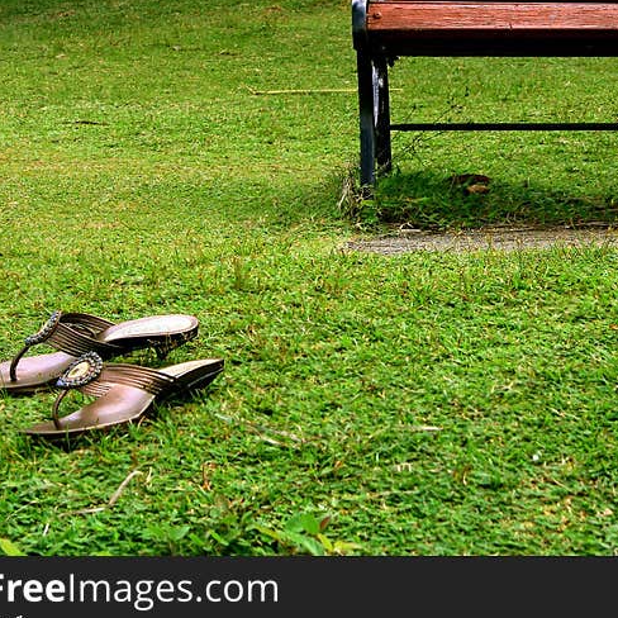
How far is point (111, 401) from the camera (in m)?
2.361
